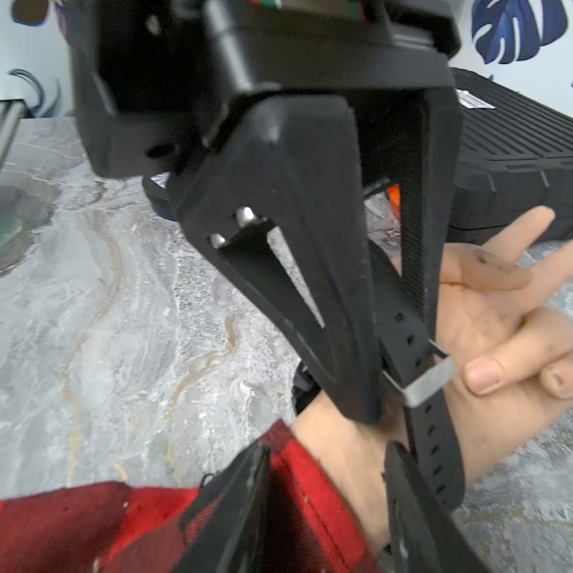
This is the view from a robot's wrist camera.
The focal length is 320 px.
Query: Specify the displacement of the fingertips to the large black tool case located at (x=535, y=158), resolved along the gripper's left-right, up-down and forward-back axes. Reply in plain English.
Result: 19 cm to the right, 5 cm up and 26 cm forward, relative to the hand.
